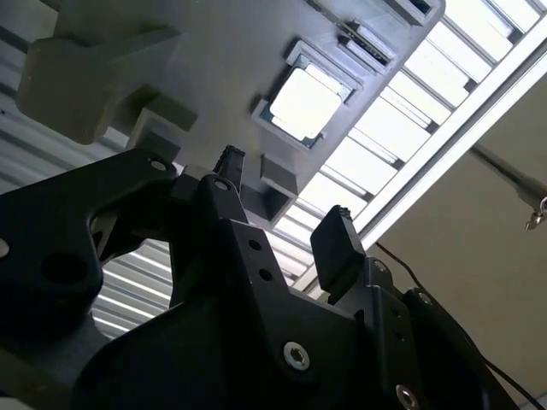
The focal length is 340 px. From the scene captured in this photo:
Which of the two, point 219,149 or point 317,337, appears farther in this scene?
point 219,149

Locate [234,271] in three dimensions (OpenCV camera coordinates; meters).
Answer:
(-0.009, 0.015, 0.078)

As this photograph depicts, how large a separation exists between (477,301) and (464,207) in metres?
0.542

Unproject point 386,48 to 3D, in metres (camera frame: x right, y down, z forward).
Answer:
(0.073, -0.101, 0.216)

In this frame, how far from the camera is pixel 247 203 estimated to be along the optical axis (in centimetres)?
27.5

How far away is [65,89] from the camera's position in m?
0.117

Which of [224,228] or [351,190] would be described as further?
[351,190]

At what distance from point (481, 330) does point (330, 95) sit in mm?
1839

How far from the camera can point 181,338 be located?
0.064 m

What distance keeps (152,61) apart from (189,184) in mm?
125

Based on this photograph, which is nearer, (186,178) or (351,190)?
(186,178)

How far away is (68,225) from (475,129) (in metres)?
0.302

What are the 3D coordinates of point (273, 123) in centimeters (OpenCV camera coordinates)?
(0.1, -6.1, 25.5)

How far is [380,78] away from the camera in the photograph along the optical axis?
0.813 ft

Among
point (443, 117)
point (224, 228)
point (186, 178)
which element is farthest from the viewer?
point (443, 117)

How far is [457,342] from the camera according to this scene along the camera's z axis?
0.304 feet

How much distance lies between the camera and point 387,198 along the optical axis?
313 mm

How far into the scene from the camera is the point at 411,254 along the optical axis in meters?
1.365

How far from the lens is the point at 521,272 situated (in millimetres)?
1412

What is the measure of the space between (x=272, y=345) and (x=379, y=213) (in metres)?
0.283

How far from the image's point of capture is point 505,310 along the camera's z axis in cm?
154.5

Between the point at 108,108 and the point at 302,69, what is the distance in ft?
0.474

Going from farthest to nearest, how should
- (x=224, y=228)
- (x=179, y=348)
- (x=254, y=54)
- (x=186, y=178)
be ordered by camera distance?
(x=254, y=54) > (x=186, y=178) > (x=224, y=228) > (x=179, y=348)
